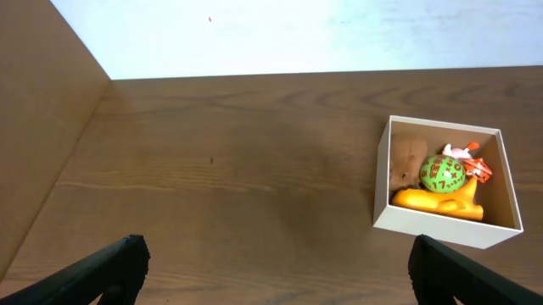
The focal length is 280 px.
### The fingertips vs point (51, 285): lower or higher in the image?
The fingertips are higher in the image.

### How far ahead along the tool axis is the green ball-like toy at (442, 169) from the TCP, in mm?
Something like 314 millimeters.

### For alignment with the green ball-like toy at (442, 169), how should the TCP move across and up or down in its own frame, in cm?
It's 27.3 centimeters right and 14.7 centimeters down.

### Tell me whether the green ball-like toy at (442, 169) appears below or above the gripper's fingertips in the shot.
In the shot, the green ball-like toy at (442, 169) is above the gripper's fingertips.

